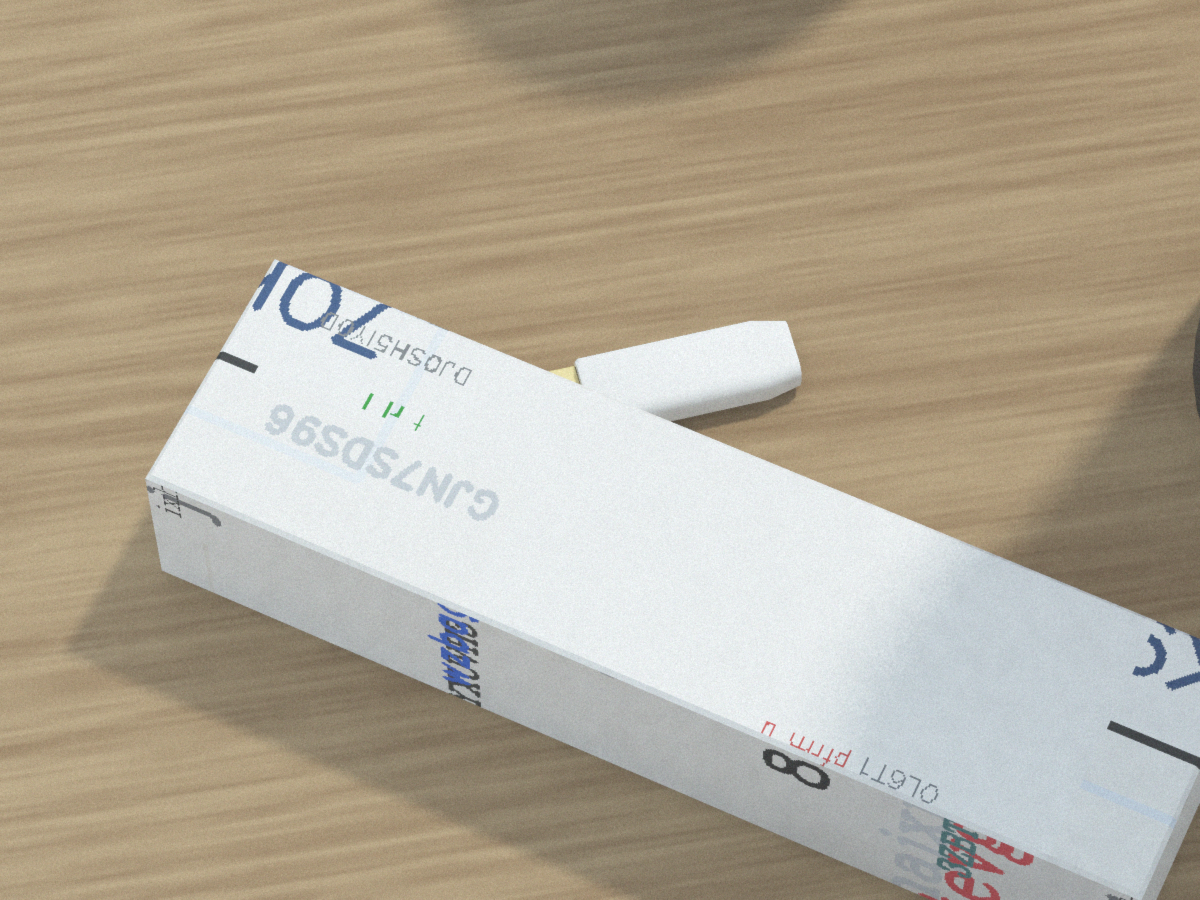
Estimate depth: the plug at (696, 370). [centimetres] Its depth is about 81.9 cm.
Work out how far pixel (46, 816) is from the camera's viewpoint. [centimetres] 78.7 cm from the camera.
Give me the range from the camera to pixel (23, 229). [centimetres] About 84.4 cm from the camera.
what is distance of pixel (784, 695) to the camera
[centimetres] I'd estimate 75.8 cm.
